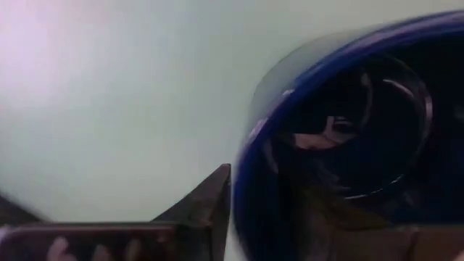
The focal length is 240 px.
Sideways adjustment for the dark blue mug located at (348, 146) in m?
right by 0.063
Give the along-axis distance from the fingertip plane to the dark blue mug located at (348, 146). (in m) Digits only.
0.041
